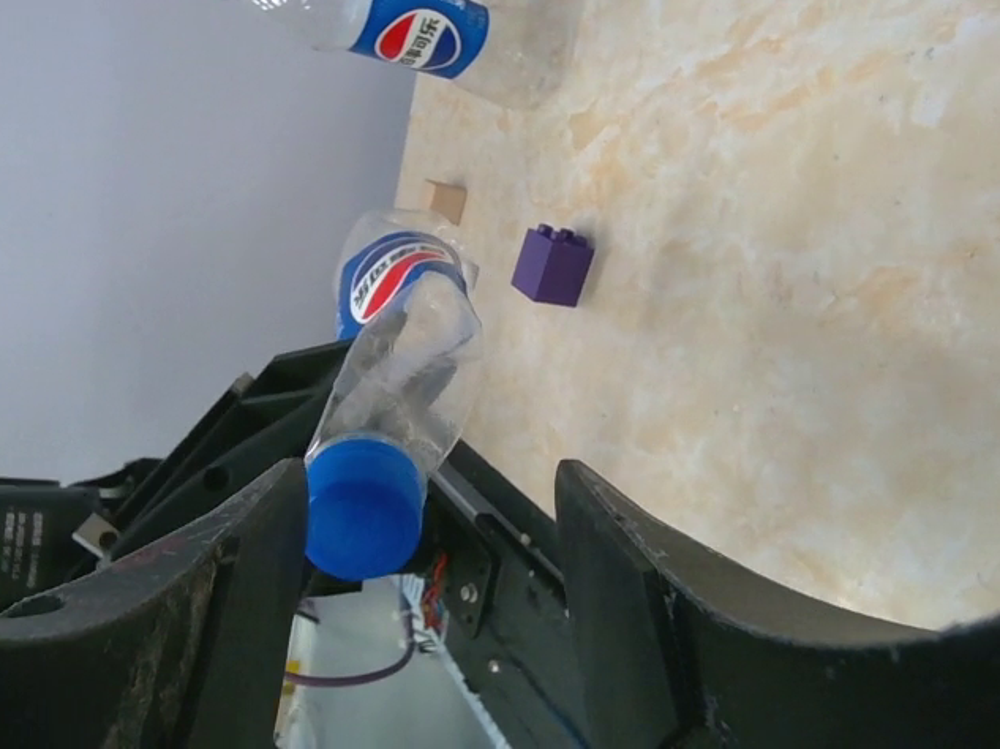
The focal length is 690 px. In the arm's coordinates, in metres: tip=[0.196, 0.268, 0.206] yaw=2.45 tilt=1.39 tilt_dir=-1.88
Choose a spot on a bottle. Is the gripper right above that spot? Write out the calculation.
Bottle: at (406, 384)
Where the gripper would land: (946, 502)
Error right in the image ≈ -0.041 m
Error up in the image ≈ 0.029 m
Image right, in the arm's axes = (cos(yaw), sin(yaw)) = (cos(2.45), sin(2.45)) = (-0.770, 0.638)
Image up, in the arm's axes = (-sin(yaw), cos(yaw)) = (-0.638, -0.770)
Move = error right · image right + error up · image up = -0.041 · (-0.770, 0.638) + 0.029 · (-0.638, -0.770) = (0.013, -0.048) m
Target = tip + move = (0.196, 0.268) + (0.013, -0.048) = (0.209, 0.220) m
Length of the move = √(0.013² + (-0.048)²) = 0.050 m
Lined up (within 0.02 m)? 0.050 ≥ 0.02, so no
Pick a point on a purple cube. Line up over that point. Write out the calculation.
Purple cube: at (555, 259)
Where the gripper would land: (946, 502)
Error right in the image ≈ -0.174 m
Error up in the image ≈ 0.156 m
Image right, in the arm's axes = (cos(yaw), sin(yaw)) = (cos(2.45), sin(2.45)) = (-0.770, 0.638)
Image up, in the arm's axes = (-sin(yaw), cos(yaw)) = (-0.638, -0.770)
Move = error right · image right + error up · image up = -0.174 · (-0.770, 0.638) + 0.156 · (-0.638, -0.770) = (0.034, -0.231) m
Target = tip + move = (0.196, 0.268) + (0.034, -0.231) = (0.230, 0.037) m
Length of the move = √(0.034² + (-0.231)²) = 0.233 m
Lined up already (within 0.02 m)? 0.233 ≥ 0.02, so no
